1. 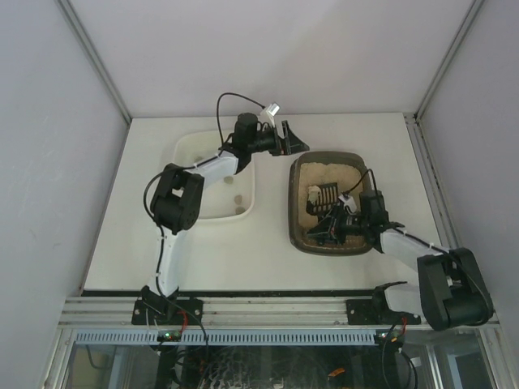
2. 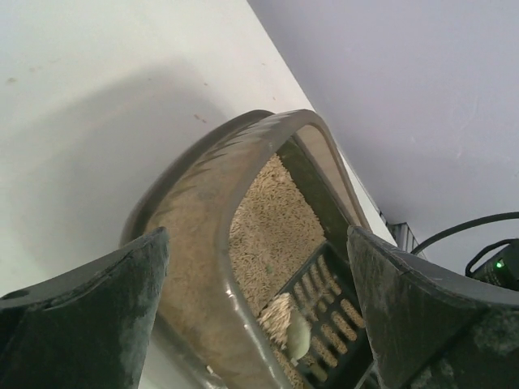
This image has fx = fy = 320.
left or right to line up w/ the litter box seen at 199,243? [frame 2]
left
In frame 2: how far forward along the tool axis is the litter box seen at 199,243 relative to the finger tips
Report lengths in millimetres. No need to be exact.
~10 millimetres
